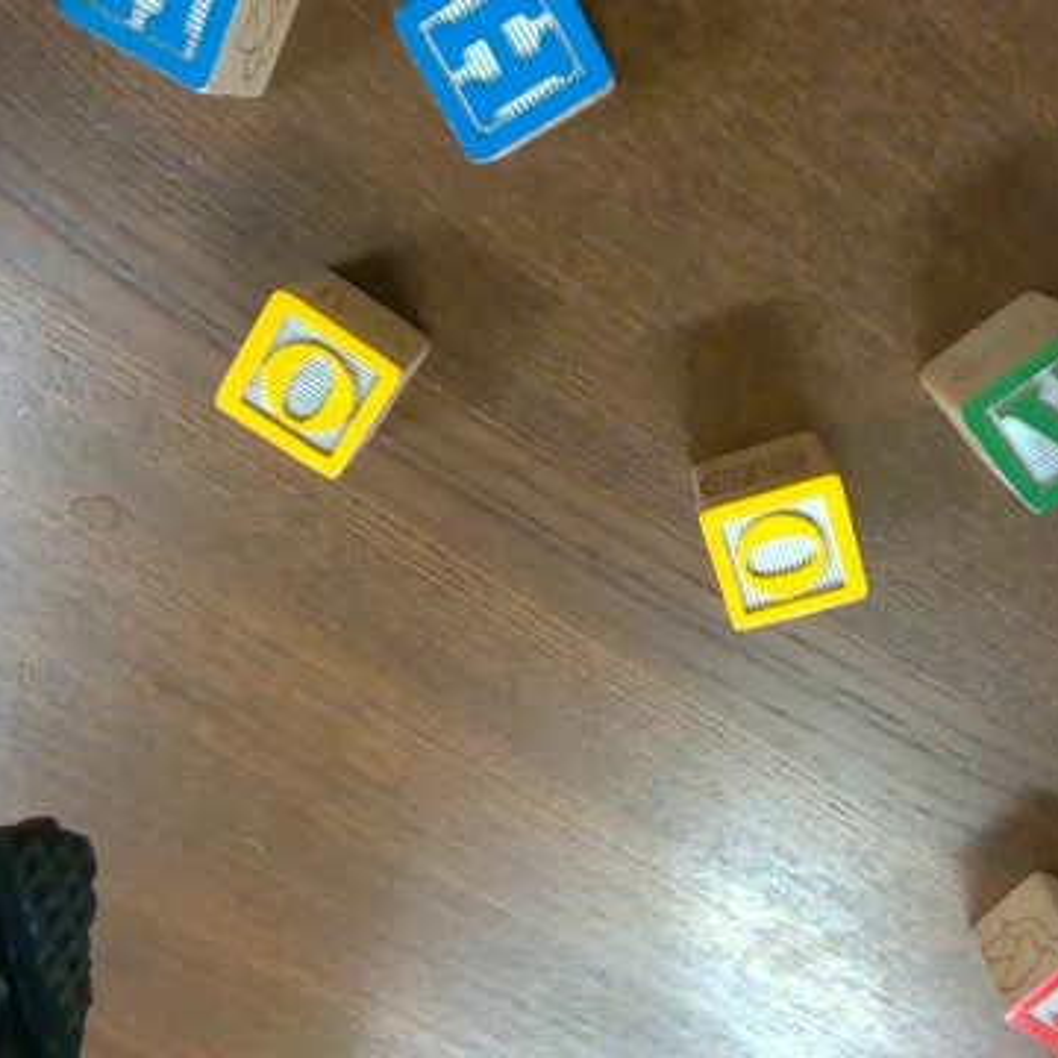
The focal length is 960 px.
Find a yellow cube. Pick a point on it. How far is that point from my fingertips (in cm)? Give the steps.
Where the fingertips would meet: at (548, 868), depth ≈ 9.5 cm
Yellow cube: at (333, 354), depth ≈ 19.4 cm
Ahead = object depth - fingertip depth = 19.4 - 9.5 = 9.9 cm
Right of the fingertips ≈ -4.5 cm
Down from the fingertips ≈ -7.0 cm
Straight-line distance = sqrt(ahead^2 + right^2 + down^2) = sqrt(9.9^2 + (-4.5)^2 + (-7.0)^2) = 12.9 cm
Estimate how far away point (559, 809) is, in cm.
27.3
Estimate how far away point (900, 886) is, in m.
0.27
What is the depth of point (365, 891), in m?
0.29
